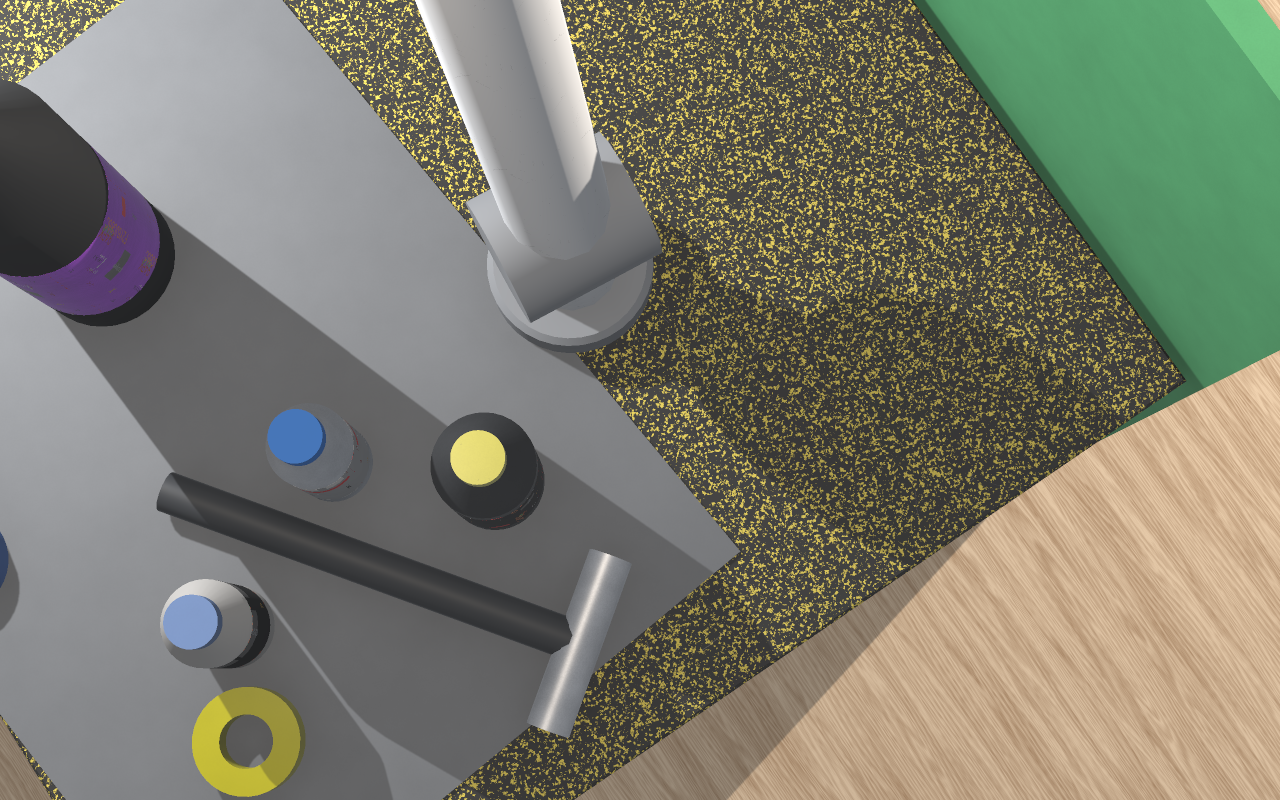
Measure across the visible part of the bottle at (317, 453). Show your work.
Actual size ≈ 4.6 cm
Opposite edges: (294, 485), (343, 420)
Size in the image = √((343 - 294)² + (485 - 420)²) = 81 px
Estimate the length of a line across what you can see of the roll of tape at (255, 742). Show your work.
Actual size ≈ 6.7 cm
Opposite edges: (192, 742), (305, 742)
Size in the image = 305 - 192 = 113 px
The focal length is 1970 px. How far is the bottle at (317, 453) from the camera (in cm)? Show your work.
Distance from the camera = focal length · actual size / size in the image = 1970 · 4.6 / 81 = 111.9 cm
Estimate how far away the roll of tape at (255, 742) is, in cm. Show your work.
Distance from the camera = focal length · actual size / size in the image = 1970 · 6.7 / 113 = 116.8 cm
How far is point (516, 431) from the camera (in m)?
1.114
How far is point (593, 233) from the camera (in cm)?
105.3
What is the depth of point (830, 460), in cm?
121.2
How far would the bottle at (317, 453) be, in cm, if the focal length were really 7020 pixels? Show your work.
Distance from the camera = focal length · actual size / size in the image = 7020 · 4.6 / 81 = 398.7 cm
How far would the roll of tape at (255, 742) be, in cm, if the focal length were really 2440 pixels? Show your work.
Distance from the camera = focal length · actual size / size in the image = 2440 · 6.7 / 113 = 144.7 cm
